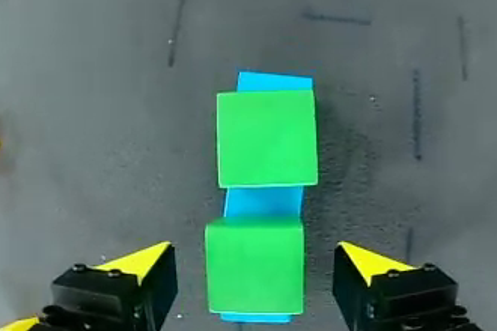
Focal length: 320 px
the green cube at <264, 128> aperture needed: 3.0 centimeters.
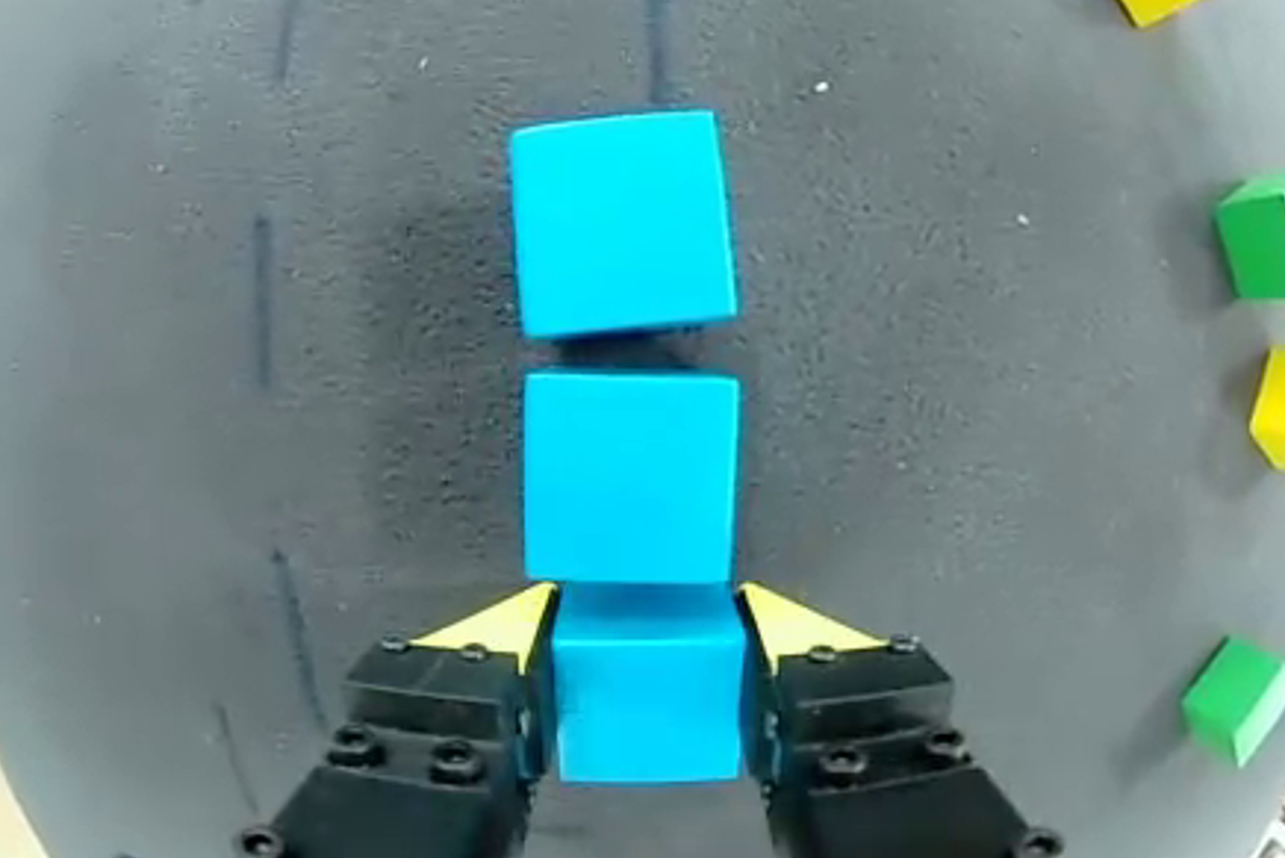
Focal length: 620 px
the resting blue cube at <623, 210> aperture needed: 2.9 centimeters.
